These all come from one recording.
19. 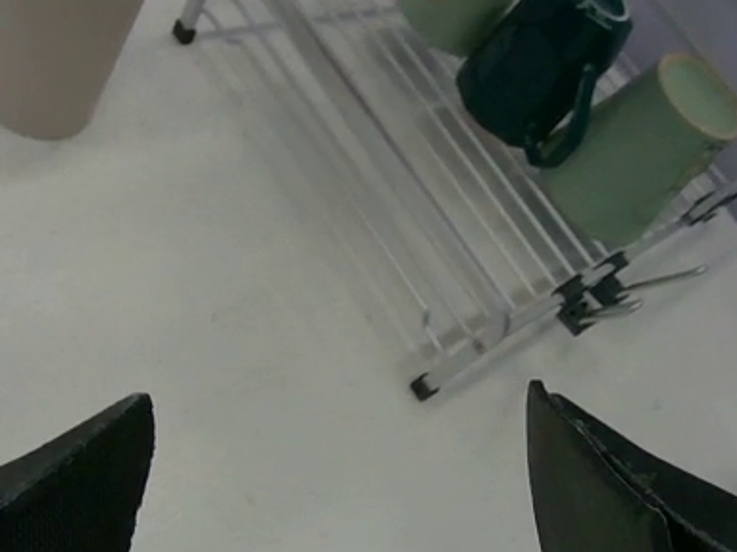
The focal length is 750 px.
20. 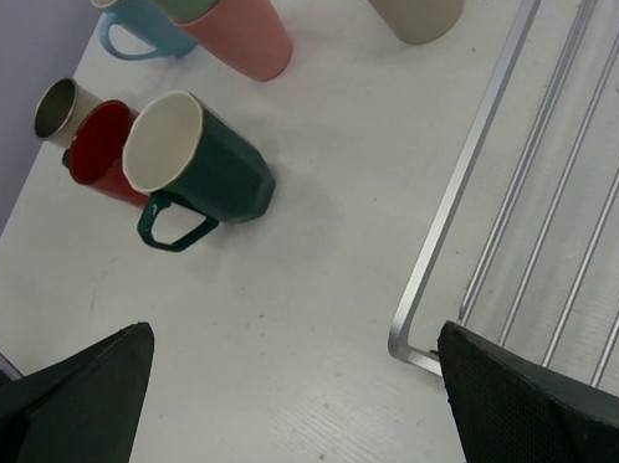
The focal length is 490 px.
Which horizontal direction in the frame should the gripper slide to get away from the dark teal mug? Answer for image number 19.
left
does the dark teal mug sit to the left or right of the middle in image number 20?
left
